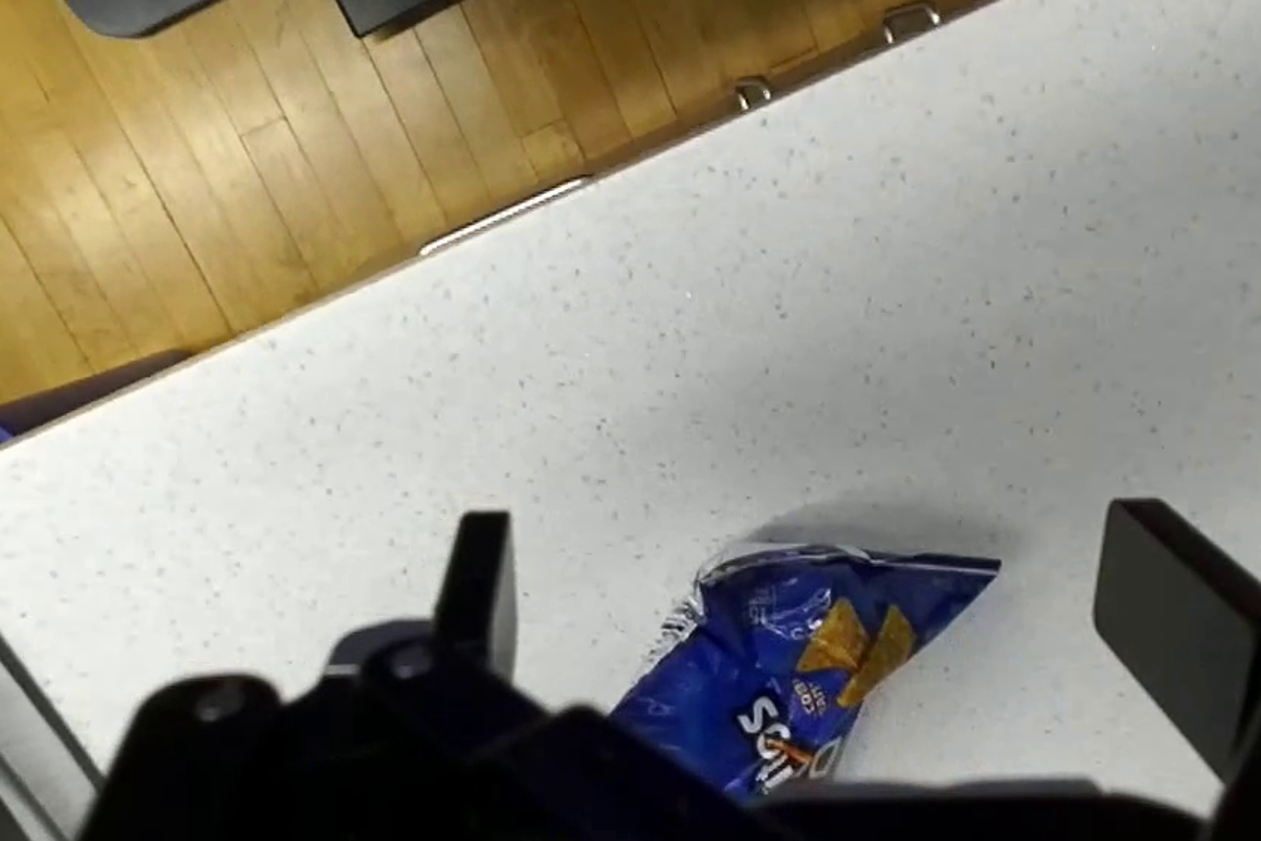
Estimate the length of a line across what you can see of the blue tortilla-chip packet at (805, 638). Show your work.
True span ~ 7.4 cm
Edge pixels: (720, 562), (868, 694)
Span in pixels = sqrt((868 - 720)**2 + (694 - 562)**2) = 198 px
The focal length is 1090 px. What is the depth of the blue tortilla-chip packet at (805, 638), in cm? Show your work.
Distance from the camera = focal length * true span / span in pixels = 1090 * 7.4 / 198 = 40.7 cm
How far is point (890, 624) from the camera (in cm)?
41.2
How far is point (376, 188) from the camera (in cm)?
127.4
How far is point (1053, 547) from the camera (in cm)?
47.3
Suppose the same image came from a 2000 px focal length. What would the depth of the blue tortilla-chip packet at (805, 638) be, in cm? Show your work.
Distance from the camera = focal length * true span / span in pixels = 2000 * 7.4 / 198 = 74.7 cm
